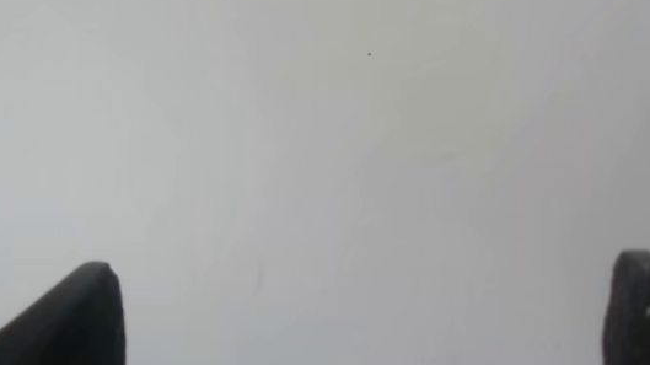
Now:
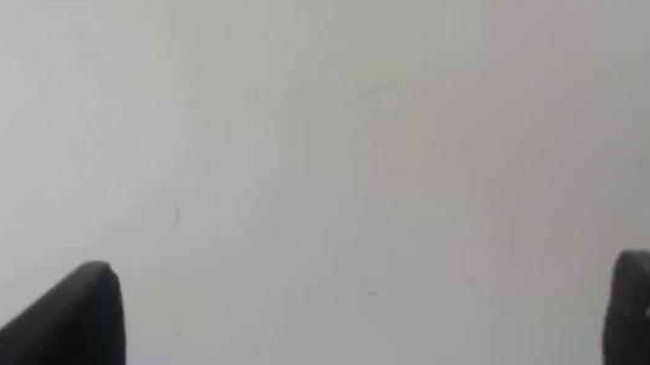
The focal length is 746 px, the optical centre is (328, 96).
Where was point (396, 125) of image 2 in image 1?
[481, 187]
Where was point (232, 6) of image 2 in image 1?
[319, 70]
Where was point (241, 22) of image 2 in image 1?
[327, 85]
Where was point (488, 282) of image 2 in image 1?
[579, 349]
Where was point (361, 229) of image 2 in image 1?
[447, 291]
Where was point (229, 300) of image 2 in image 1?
[315, 360]
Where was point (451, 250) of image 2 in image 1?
[540, 315]
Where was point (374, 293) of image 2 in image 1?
[461, 357]
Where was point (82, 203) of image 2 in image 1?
[176, 260]
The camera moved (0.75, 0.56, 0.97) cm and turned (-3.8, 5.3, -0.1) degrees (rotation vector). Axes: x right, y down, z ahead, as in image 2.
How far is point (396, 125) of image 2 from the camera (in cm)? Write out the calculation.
Same point in image 1: (481, 187)
Lens distortion: small
Corrected for the turn = (481, 187) rotated by (3.8, -5.3, 0.1) degrees = (409, 136)
Parallax in x = 409 - 396 = 13 px
Pixels from centre = 409 - 328 = 81 px
Depth = (focal length * move right - pixels from centre * move ahead) / parallax = (746 * 0.75 - 81 * 0.97) / 13 = (559.5 - 78.57) / 13 = 480.93 / 13 = 37.0 cm
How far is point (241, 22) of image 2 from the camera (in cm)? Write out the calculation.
Same point in image 1: (327, 85)
Lens distortion: small
Corrected for the turn = (327, 85) rotated by (3.8, -5.3, 0.1) degrees = (258, 35)
Parallax in x = 258 - 241 = 17 px
Pixels from centre = 258 - 328 = -70 px
Depth = (focal length * move right - pixels from centre * move ahead) / parallax = (746 * 0.75 - (-70) * 0.97) / 17 = (559.5 - (-67.9)) / 17 = 627.4 / 17 = 36.9 cm
